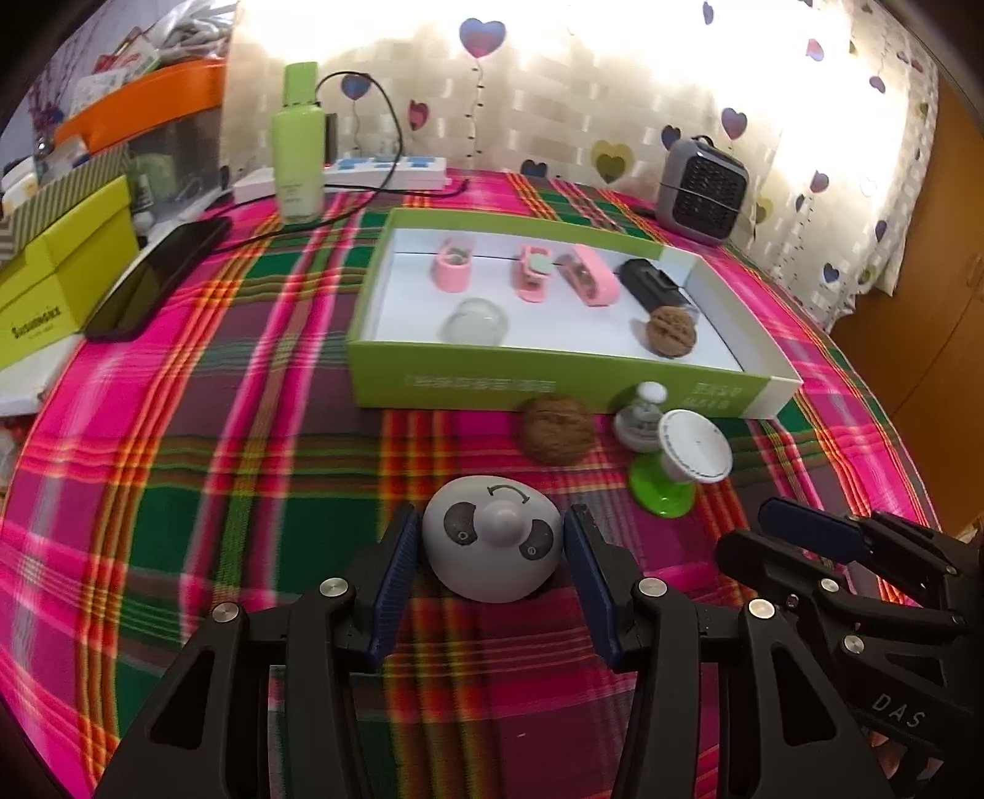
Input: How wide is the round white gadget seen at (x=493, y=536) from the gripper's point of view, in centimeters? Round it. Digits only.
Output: 4
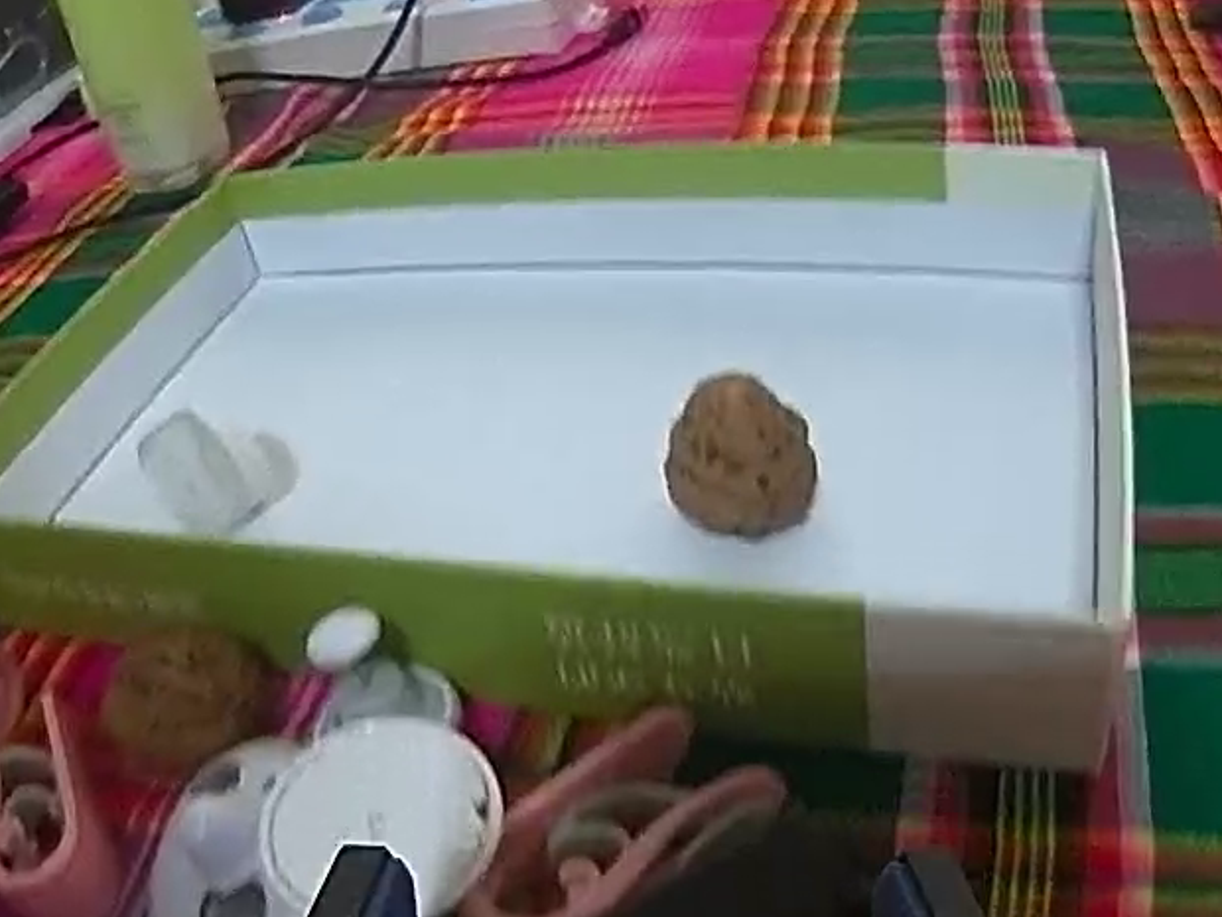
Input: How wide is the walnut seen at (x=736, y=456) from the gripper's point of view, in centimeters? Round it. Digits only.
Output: 3
